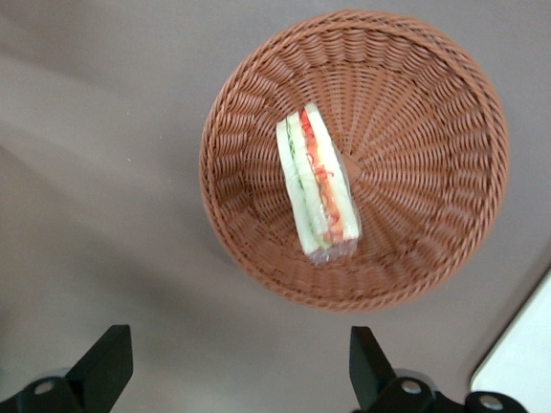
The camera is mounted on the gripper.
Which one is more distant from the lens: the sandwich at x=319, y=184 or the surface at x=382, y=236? the surface at x=382, y=236
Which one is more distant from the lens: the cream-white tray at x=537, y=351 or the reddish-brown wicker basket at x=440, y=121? the cream-white tray
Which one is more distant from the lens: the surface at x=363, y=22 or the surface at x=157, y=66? the surface at x=157, y=66
